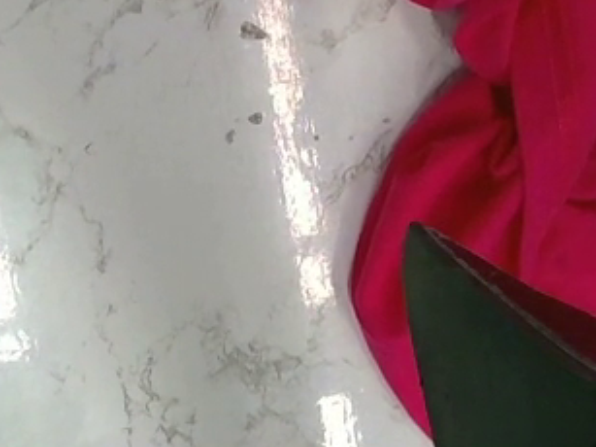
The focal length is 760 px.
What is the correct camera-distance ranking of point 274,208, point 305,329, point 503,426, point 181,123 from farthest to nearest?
1. point 305,329
2. point 274,208
3. point 181,123
4. point 503,426

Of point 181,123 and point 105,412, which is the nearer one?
point 181,123

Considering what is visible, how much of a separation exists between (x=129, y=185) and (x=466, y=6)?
140mm

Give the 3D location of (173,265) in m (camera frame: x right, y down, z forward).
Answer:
(-0.050, 0.017, 0.305)

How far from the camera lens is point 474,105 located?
0.305 m

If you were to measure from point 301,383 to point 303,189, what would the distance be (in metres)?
0.090

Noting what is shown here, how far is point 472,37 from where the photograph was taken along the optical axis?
0.931ft

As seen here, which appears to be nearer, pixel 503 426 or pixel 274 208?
pixel 503 426

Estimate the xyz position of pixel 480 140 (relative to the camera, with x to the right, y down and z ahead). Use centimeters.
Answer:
(6.9, -3.2, 30.0)

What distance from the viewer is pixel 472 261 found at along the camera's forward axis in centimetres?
12.4

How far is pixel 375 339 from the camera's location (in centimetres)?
33.5

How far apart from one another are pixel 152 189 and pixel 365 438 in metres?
0.161

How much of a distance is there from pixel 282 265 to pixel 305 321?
3.0 cm

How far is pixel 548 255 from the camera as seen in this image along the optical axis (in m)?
0.347

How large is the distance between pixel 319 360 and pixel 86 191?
5.12 inches

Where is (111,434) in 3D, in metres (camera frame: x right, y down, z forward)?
(-0.079, 0.088, 0.321)

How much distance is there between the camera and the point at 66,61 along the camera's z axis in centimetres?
26.3

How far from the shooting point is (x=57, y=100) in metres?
0.267

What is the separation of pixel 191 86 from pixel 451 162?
10.5cm

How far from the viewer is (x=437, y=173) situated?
0.304m

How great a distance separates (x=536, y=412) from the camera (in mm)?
95

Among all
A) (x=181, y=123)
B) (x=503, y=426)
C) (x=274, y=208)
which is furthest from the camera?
(x=274, y=208)

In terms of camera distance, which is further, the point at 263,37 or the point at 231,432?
the point at 231,432
